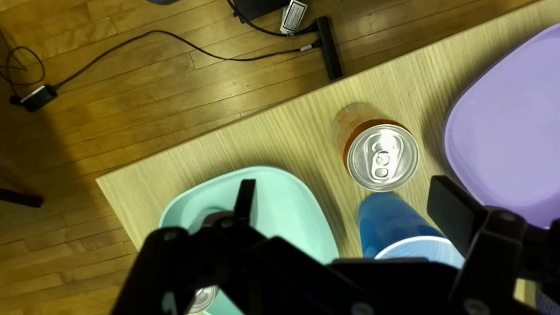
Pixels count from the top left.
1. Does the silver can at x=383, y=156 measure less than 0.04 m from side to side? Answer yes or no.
No
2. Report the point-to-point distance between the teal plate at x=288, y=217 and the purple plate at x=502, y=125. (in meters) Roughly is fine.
0.25
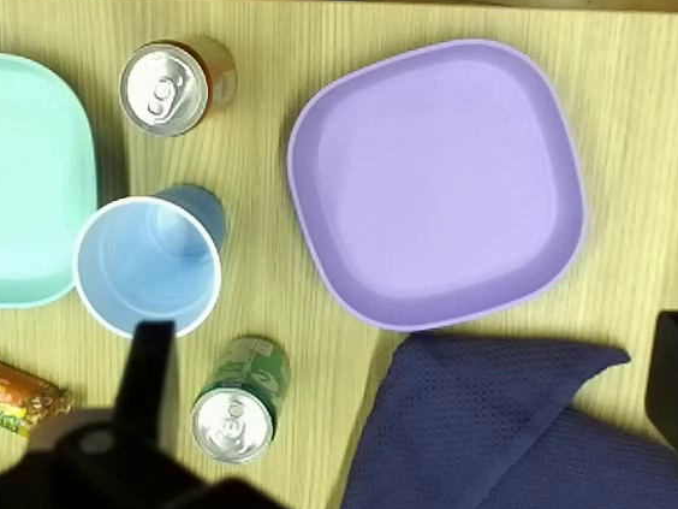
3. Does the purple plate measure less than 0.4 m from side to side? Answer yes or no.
Yes
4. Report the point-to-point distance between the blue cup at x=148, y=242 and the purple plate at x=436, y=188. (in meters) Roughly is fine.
0.20
